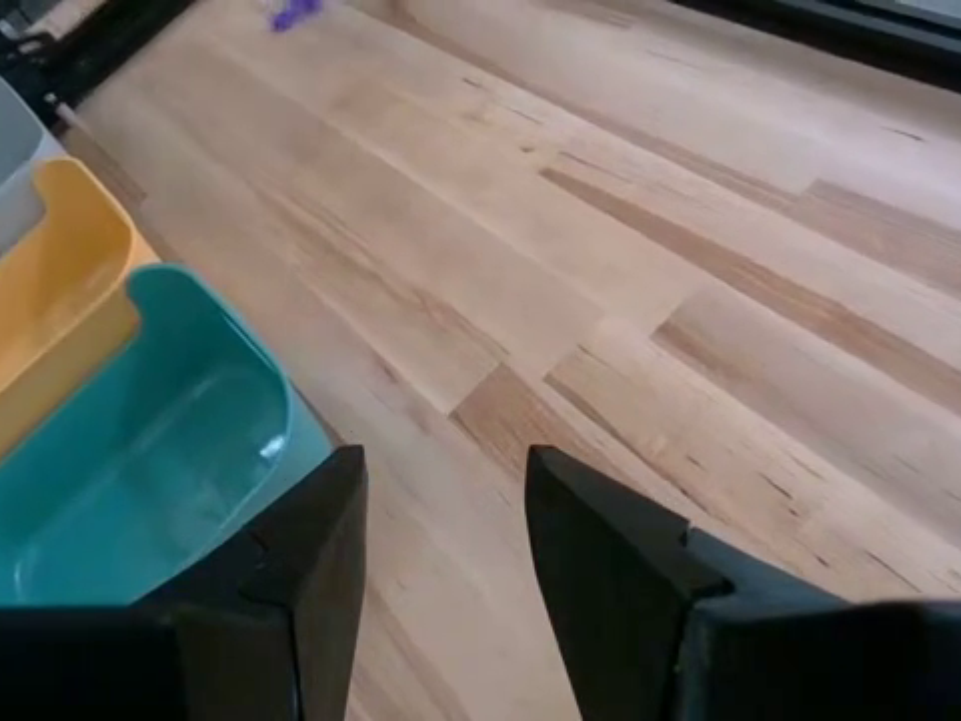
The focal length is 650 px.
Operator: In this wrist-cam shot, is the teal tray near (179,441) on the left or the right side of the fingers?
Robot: For the teal tray near (179,441), it's left.
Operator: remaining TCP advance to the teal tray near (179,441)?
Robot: About 22.5 cm, forward only.
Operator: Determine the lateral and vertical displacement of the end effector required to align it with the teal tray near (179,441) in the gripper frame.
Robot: The gripper should go 13.1 cm left and 11.4 cm down.
